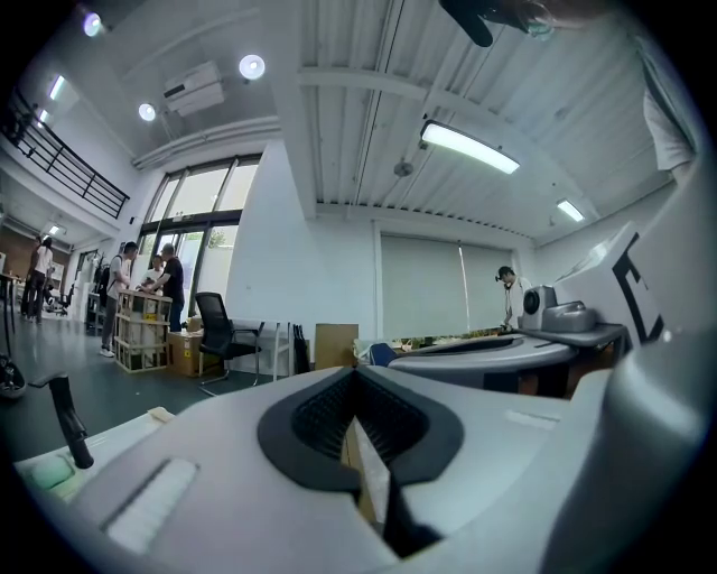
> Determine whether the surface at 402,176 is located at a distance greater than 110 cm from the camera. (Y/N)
Y
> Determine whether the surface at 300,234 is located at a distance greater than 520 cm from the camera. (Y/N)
N
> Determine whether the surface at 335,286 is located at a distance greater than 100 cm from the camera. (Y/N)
Y
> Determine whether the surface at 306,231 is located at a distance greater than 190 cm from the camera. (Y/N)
Y
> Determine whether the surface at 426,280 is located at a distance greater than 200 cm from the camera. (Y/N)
Y
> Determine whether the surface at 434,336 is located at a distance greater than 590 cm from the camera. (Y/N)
N
